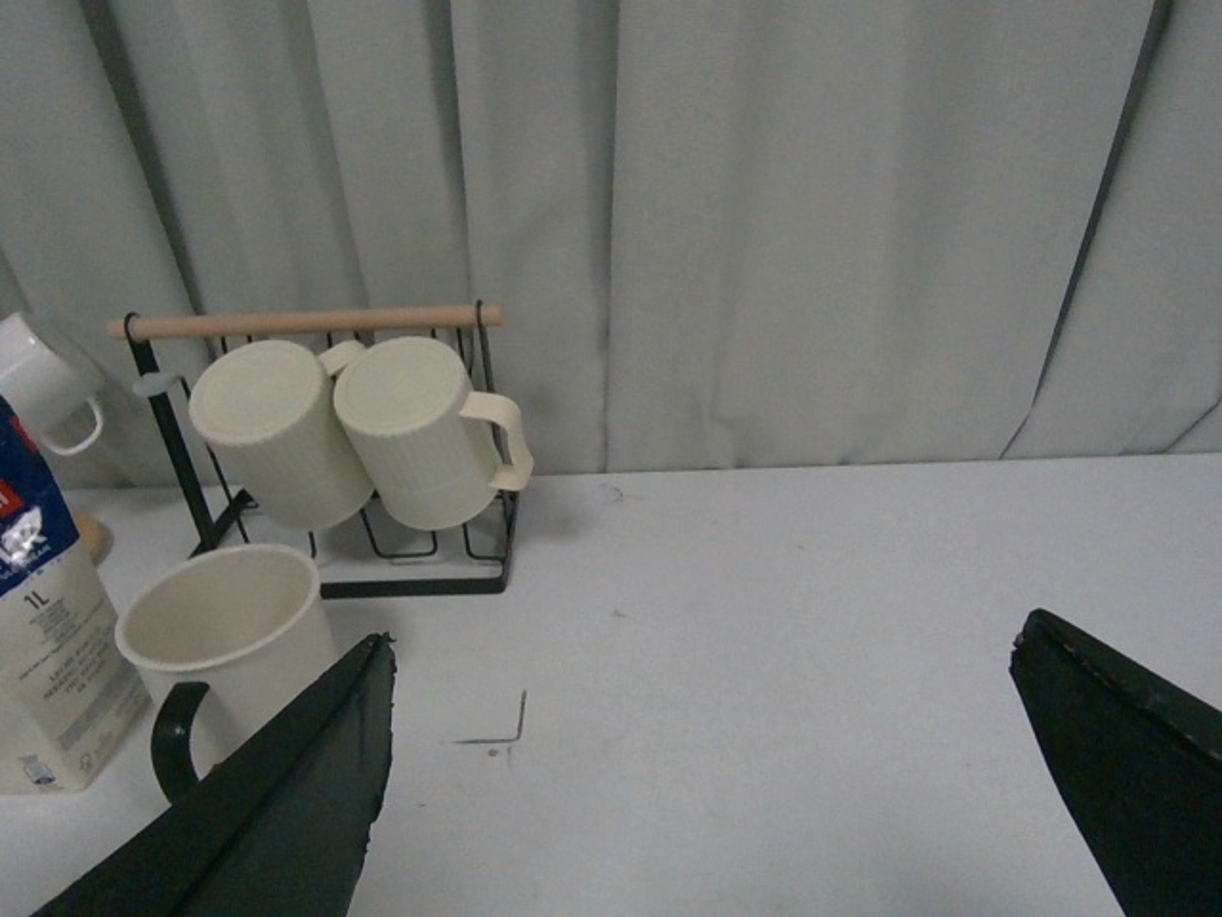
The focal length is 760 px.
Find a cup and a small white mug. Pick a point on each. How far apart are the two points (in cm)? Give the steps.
Cup: pixel (413, 419), depth ≈ 40.9 cm
Small white mug: pixel (235, 619), depth ≈ 41.9 cm
Difference across the image ≈ 15.0 cm
Depth difference = 41.9 - 40.9 = 1.0 cm
Straight-line distance = sqrt(difference across the image^2 + depth difference^2) = sqrt(15.0^2 + 1.0^2) = 15.0 cm
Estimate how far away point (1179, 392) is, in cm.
59.5
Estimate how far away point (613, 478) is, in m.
0.632
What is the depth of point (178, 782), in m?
0.321
